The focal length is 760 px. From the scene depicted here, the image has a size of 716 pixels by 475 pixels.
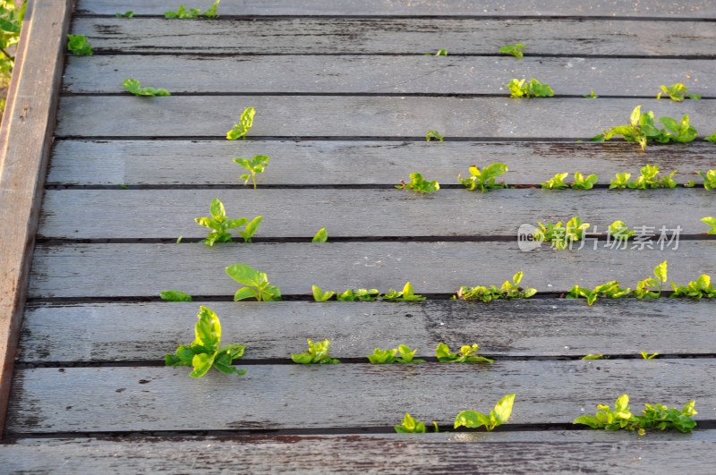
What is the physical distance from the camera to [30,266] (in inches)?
80.2

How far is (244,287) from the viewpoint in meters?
2.01

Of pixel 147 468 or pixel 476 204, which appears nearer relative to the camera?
pixel 147 468

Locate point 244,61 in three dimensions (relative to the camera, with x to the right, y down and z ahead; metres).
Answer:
(-0.41, -0.63, 2.72)

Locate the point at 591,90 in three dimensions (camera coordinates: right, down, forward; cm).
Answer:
(83, -52, 269)

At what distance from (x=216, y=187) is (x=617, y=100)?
1.43 m

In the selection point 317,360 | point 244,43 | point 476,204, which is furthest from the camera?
point 244,43

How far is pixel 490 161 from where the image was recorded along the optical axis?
7.91 ft

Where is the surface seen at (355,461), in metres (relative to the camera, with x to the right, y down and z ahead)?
(0.00, 0.47, 1.58)

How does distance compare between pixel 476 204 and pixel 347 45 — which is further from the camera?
pixel 347 45

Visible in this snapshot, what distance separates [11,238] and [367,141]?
110cm

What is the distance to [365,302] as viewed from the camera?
201 cm

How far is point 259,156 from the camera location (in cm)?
228

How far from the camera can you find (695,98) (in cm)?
268

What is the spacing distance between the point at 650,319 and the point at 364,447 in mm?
889

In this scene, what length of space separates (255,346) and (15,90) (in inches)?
49.3

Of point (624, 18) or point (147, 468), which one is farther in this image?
point (624, 18)

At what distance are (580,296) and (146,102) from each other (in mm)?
1531

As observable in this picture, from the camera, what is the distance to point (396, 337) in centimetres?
193

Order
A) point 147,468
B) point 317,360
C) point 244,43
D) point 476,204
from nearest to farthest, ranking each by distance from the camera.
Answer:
point 147,468 < point 317,360 < point 476,204 < point 244,43

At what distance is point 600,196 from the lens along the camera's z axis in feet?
7.61

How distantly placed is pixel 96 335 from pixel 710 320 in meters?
1.59

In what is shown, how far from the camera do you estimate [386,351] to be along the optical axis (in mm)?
1879
